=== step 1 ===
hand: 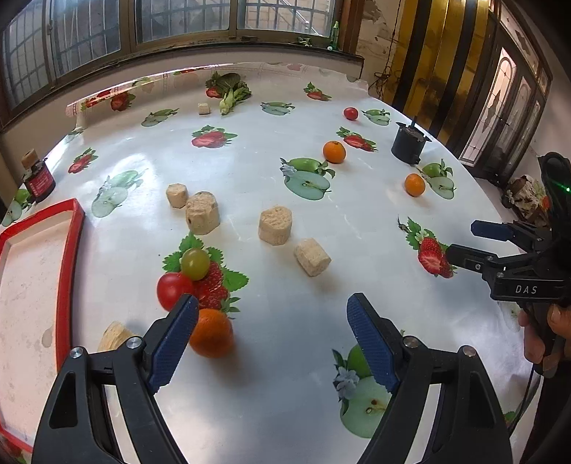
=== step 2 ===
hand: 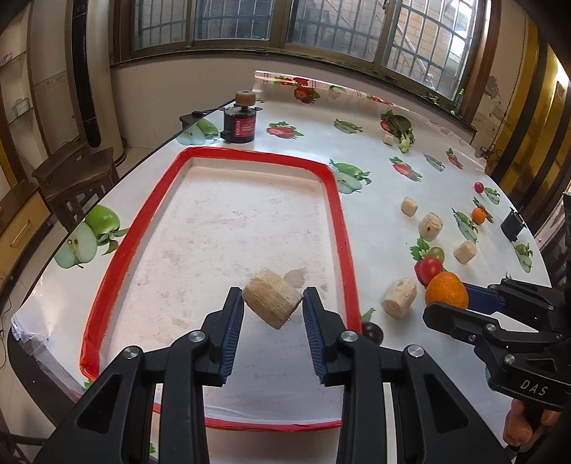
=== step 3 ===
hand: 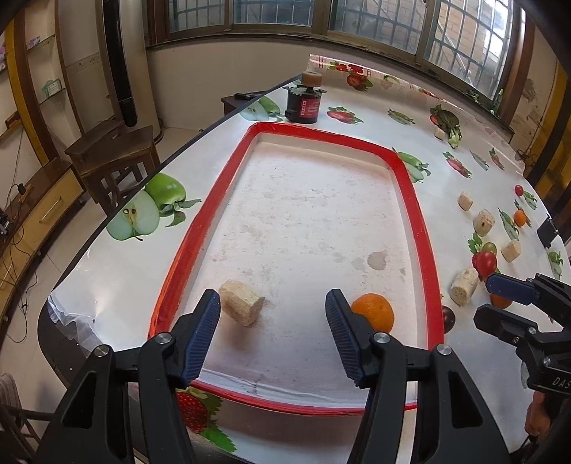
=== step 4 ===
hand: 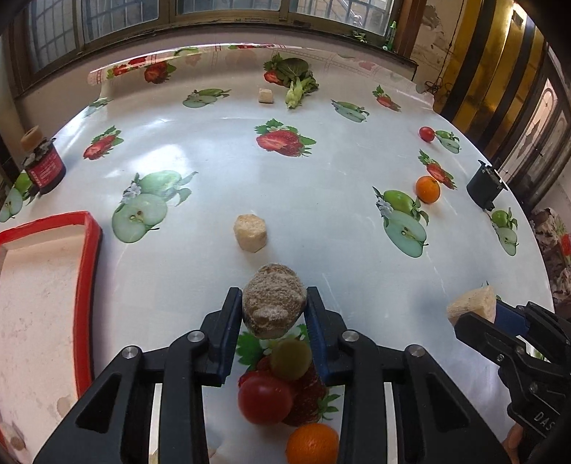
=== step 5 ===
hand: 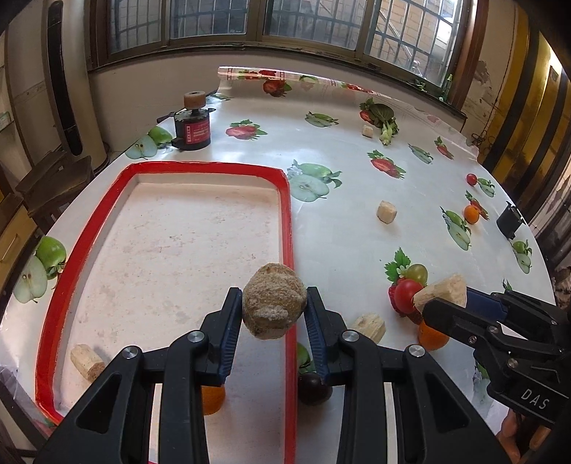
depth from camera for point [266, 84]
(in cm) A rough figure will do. 50
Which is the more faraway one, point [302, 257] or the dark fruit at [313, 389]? point [302, 257]
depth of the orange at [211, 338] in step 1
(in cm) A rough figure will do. 13
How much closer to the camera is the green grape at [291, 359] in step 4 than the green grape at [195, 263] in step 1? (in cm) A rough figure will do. 6
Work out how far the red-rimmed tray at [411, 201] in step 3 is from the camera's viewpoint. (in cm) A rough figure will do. 23
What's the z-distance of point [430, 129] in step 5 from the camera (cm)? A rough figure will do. 54
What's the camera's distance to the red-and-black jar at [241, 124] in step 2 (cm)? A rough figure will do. 34
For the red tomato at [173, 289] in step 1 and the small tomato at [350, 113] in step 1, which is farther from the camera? small tomato
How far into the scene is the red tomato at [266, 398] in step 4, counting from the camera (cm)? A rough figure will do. 10
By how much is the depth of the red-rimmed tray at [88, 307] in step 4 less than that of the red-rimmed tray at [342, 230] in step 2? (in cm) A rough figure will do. 12
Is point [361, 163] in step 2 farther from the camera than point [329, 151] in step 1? Yes
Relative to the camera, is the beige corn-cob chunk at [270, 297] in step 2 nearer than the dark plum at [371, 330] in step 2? Yes
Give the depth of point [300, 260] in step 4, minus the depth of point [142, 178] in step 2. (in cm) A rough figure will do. -7
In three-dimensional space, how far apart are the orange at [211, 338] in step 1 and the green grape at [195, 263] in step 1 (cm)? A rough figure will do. 7
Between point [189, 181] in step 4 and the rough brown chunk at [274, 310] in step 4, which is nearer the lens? rough brown chunk at [274, 310] in step 4
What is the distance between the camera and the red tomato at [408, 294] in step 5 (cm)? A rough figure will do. 18
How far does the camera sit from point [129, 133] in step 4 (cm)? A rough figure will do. 25
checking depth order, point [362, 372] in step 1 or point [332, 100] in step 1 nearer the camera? point [362, 372] in step 1
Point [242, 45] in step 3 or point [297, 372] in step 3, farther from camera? point [242, 45] in step 3
